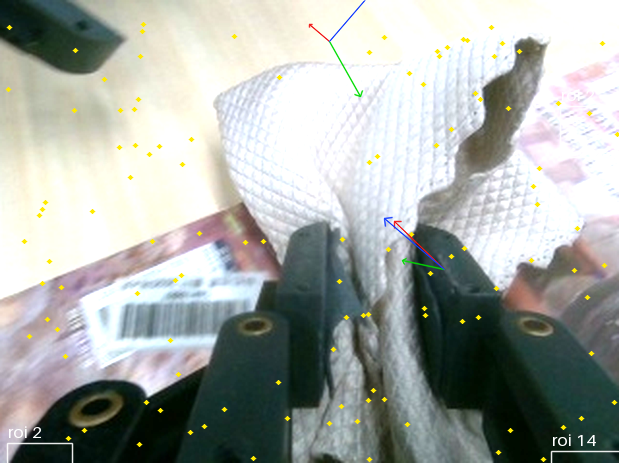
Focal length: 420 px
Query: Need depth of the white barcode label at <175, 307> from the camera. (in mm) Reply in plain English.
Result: Seen from the camera, the white barcode label at <175, 307> lies at a depth of 110 millimetres.
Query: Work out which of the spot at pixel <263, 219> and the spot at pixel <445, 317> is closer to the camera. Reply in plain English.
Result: Weighing the spot at pixel <263, 219> against the spot at pixel <445, 317> for camera distance, the nearer is the spot at pixel <445, 317>.
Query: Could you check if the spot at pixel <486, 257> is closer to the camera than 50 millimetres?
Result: no
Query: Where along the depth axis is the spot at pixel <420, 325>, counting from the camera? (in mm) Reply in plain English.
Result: The spot at pixel <420, 325> sits 80 millimetres from the camera.
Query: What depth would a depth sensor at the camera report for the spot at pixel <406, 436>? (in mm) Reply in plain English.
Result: The spot at pixel <406, 436> sits 74 millimetres from the camera.
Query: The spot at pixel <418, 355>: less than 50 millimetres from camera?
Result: no
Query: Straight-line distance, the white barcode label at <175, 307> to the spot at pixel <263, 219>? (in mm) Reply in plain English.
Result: The white barcode label at <175, 307> and the spot at pixel <263, 219> sit about 35 millimetres from each other.
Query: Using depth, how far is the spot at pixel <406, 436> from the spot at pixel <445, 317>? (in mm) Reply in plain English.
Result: The spot at pixel <406, 436> and the spot at pixel <445, 317> are 23 millimetres apart.
